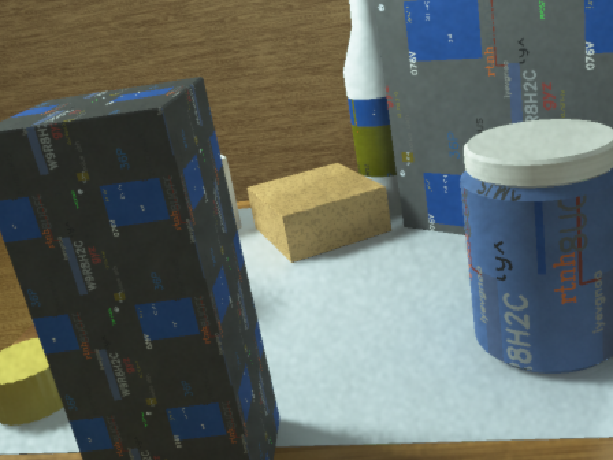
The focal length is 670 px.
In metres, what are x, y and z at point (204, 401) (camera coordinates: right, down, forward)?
(-0.044, 0.074, 0.294)

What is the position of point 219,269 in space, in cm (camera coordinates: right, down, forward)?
(-3.8, 1.7, 29.5)

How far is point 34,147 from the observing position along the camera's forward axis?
0.836 feet

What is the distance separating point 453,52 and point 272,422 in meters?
0.31

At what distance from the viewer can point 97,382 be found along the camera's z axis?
0.29m

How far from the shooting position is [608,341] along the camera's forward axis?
361 mm

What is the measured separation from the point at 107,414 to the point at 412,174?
0.35 meters

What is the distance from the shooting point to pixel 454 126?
531 mm

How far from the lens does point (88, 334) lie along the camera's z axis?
284 mm

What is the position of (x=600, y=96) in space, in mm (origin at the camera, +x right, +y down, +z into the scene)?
(203, -92, 447)

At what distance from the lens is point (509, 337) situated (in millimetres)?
370

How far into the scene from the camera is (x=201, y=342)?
28.3 cm

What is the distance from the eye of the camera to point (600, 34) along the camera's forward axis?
431 mm

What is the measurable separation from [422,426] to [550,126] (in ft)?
0.60

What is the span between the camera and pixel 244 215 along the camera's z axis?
71.4cm
